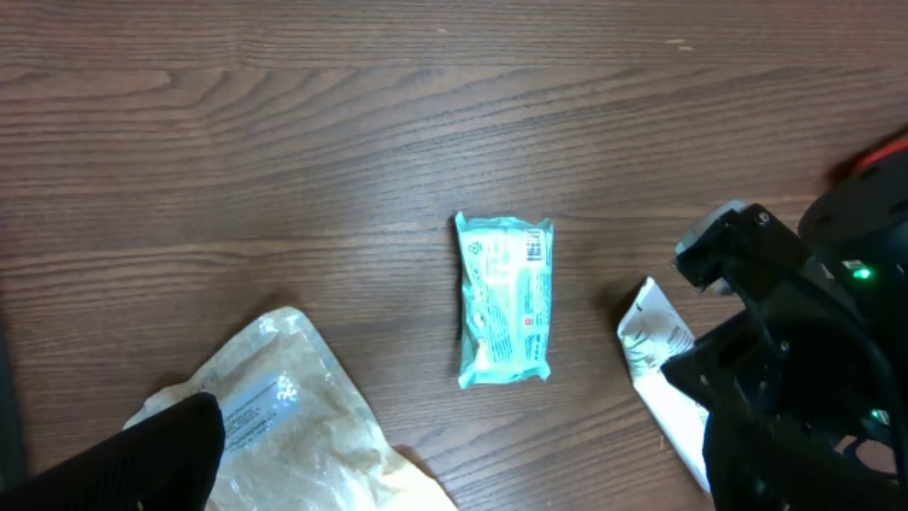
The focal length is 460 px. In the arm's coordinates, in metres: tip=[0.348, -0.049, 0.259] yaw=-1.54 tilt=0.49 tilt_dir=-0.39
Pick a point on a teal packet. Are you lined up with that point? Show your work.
Teal packet: at (505, 246)
Spot straight below the gripper: (382, 296)
Gap right in the picture ~ 0.090 m
Gap up in the picture ~ 0.039 m
Picture right, in the arm's axes = (cos(yaw), sin(yaw)) = (cos(-1.54), sin(-1.54)) = (0.031, -1.000)
Picture up, in the arm's axes = (-sin(yaw), cos(yaw)) = (1.000, 0.031)
Move = gap right * picture right + gap up * picture up = 0.090 * (0.031, -1.000) + 0.039 * (1.000, 0.031) = (0.042, -0.089) m
Goal = tip + move = (0.348, -0.049) + (0.042, -0.089) = (0.390, -0.138) m
Distance to move = sqrt(0.042**2 + (-0.089)**2) = 0.098 m
Lined up (within 0.02 m)? 0.098 >= 0.02, so no
